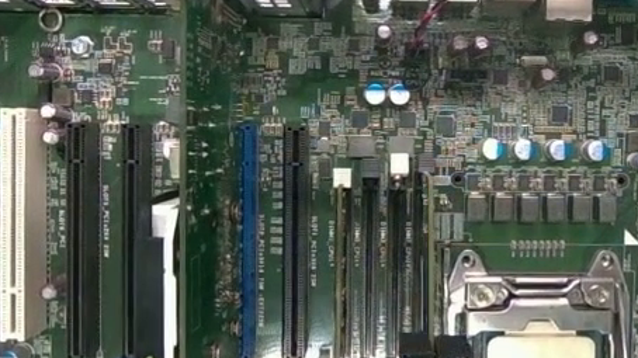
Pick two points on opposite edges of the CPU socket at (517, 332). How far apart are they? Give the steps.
True size ≈ 7.2 cm
Edges: (447, 332), (630, 332)
Size in pixels = 630 - 447 = 183 px
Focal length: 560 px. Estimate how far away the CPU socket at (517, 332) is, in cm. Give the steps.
Distance from the camera = focal length * true size / size in pixels = 560 * 7.2 / 183 = 22.0 cm
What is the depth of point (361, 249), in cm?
21.8
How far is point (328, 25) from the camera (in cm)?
21.9
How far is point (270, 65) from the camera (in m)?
0.219
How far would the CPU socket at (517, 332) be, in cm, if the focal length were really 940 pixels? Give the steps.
Distance from the camera = focal length * true size / size in pixels = 940 * 7.2 / 183 = 37.0 cm
